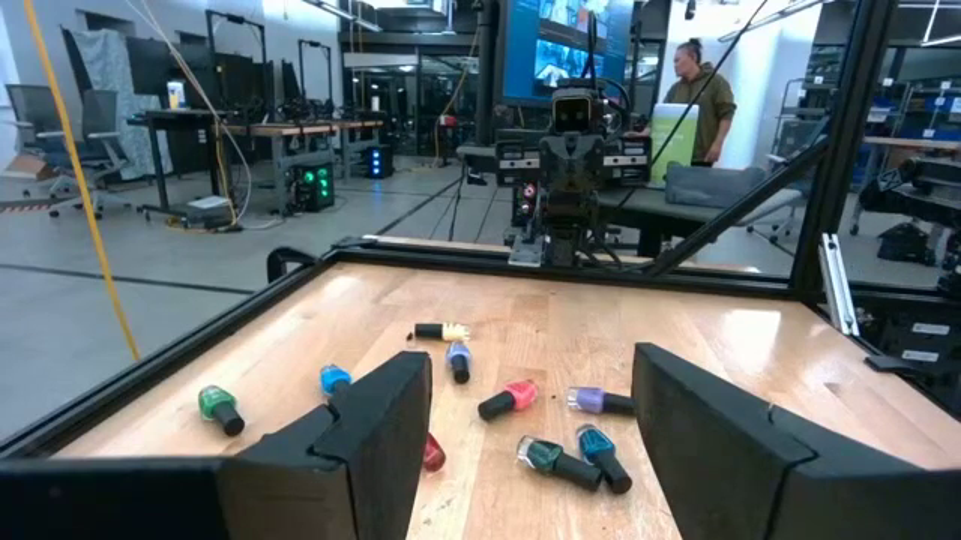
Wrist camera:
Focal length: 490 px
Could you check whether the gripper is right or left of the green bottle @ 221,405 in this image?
Right.

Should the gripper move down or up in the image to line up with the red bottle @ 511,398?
Down.

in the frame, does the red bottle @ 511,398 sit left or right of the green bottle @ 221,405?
Right.

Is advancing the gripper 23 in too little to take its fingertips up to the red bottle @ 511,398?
No.

